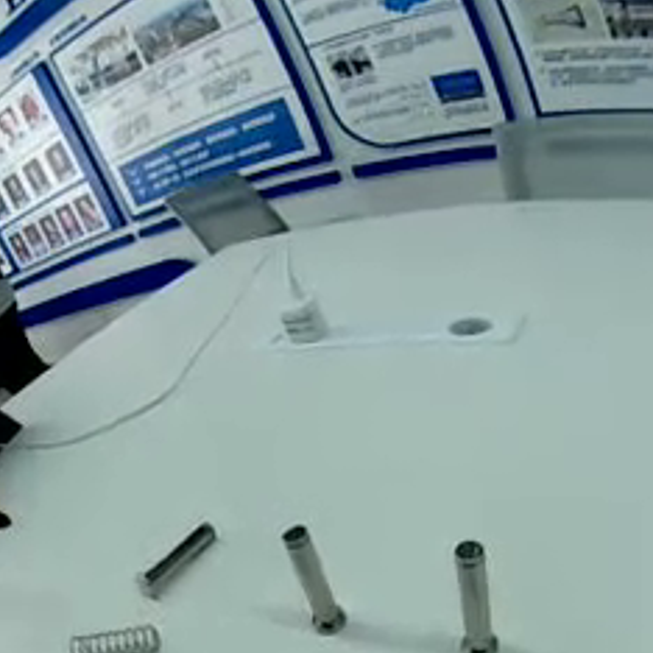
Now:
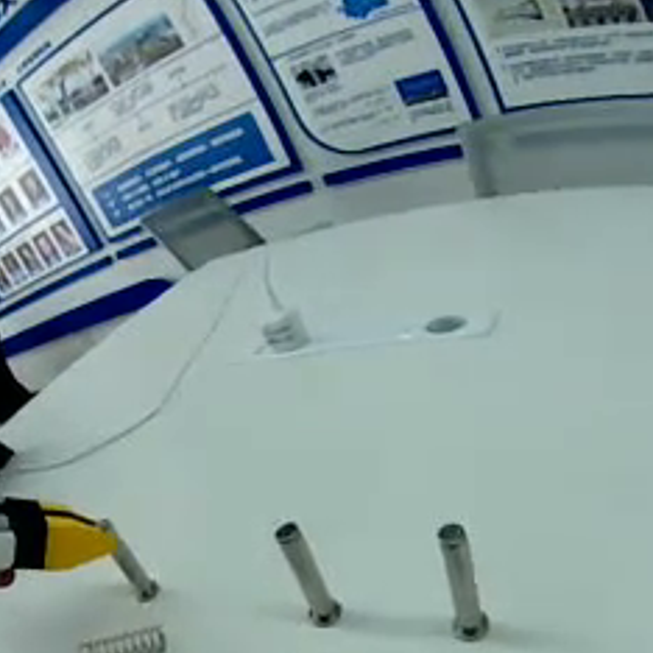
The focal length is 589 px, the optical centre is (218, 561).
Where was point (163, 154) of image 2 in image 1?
[192, 135]
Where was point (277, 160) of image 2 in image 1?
[307, 148]
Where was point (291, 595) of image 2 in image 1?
[294, 600]
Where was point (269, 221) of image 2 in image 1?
[295, 209]
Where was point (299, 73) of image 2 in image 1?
[335, 63]
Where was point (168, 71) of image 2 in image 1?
[203, 52]
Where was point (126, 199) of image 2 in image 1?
[153, 178]
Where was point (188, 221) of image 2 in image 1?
[212, 204]
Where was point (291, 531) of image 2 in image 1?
[300, 535]
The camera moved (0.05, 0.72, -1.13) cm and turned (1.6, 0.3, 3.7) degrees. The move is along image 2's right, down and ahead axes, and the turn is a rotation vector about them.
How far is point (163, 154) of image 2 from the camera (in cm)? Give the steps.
In image 1: (192, 135)
Lens distortion: too large to triangulate
Depth: about 215.0 cm
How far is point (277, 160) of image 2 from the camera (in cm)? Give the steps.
In image 1: (307, 148)
Lens distortion: too large to triangulate
Depth: about 195.0 cm
